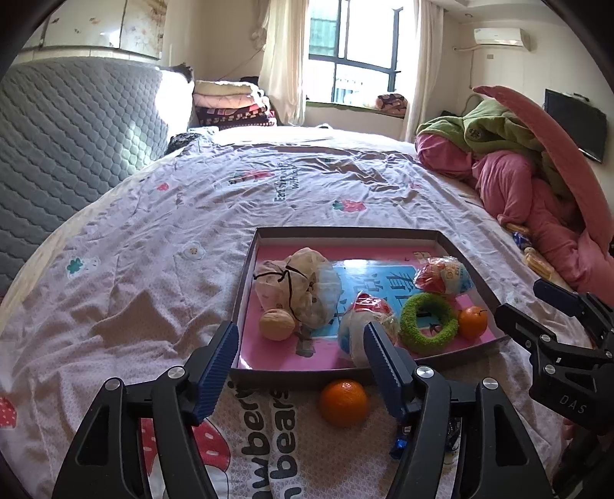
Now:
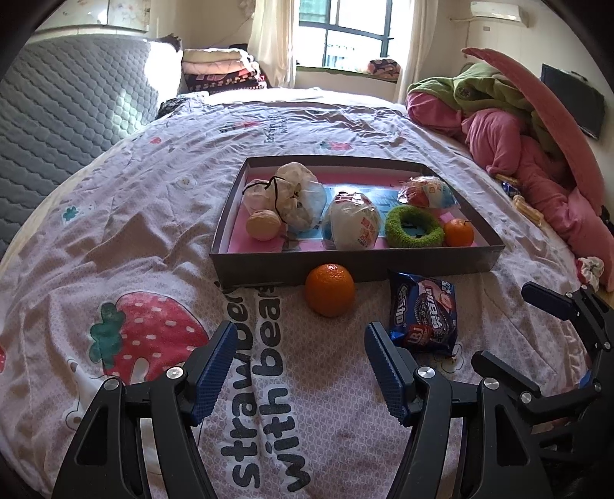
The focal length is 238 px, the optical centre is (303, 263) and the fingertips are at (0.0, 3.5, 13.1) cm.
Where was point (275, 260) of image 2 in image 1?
[291, 374]
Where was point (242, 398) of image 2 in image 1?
[261, 495]
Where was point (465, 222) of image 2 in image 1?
[480, 312]
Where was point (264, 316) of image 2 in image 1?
[281, 428]
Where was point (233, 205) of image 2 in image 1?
[245, 290]
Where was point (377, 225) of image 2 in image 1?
[394, 334]
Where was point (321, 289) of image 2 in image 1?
[335, 407]
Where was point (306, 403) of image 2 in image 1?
[318, 498]
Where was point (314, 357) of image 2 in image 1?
[326, 461]
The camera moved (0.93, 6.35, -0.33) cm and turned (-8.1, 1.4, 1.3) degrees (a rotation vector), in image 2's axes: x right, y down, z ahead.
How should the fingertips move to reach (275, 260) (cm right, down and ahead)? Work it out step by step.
Same point in image 1: (291, 374)
Lens distortion: too large to triangulate
Depth: about 17.7 cm
Right of the camera = (x - centre x) * depth / focal length = (275 - 303) * 17.7 / 238 = -2.1 cm
Down from the camera = (y - centre y) * depth / focal length = (260 - 263) * 17.7 / 238 = -0.2 cm
From the fingertips = (right, down, depth) - fingertips = (-2.1, -0.2, 17.7) - (0.0, 3.5, 13.1) = (-2.1, -3.7, 4.6) cm
Is that point where the fingertips would close? no
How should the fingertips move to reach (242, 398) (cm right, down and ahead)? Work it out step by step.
Same point in image 1: (261, 495)
Lens distortion: too large to triangulate
Depth: about 12.9 cm
Right of the camera: about -3.8 cm
Down from the camera: about 8.5 cm
From the fingertips = (right, down, depth) - fingertips = (-3.8, 8.5, 12.9) - (0.0, 3.5, 13.1) = (-3.8, 5.0, -0.2) cm
Is that point where the fingertips would close? no
